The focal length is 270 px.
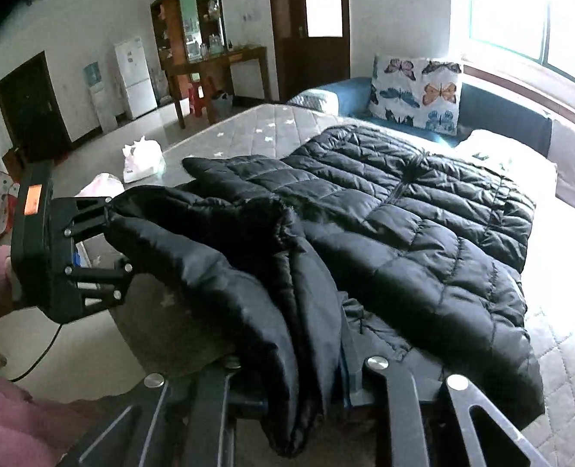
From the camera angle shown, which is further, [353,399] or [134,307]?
[134,307]

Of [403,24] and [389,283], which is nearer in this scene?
[389,283]

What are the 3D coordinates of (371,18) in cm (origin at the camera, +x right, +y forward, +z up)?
(61.2, 146.0, 166.1)

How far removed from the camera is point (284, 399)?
0.231 feet

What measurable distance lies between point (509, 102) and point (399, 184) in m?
1.631

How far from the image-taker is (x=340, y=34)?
5.844ft

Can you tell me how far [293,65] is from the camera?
2.265m

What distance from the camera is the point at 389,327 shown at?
7.61 inches

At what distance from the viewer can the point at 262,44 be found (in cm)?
214.7

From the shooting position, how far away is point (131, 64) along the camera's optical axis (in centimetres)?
255.6

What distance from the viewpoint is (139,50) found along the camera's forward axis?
2519 millimetres

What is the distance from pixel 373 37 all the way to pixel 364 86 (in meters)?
0.514

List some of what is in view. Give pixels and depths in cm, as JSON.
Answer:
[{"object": "large black quilted puffer jacket", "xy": [411, 219], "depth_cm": 26.6}, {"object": "butterfly-print pillow", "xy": [417, 93], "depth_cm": 142.1}]

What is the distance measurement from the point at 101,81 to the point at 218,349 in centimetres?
402.3

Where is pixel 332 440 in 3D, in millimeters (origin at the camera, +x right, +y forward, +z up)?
(34, 166, -169)

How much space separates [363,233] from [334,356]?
0.198 metres

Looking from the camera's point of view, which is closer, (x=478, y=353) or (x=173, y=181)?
(x=478, y=353)

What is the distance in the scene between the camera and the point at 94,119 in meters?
2.778
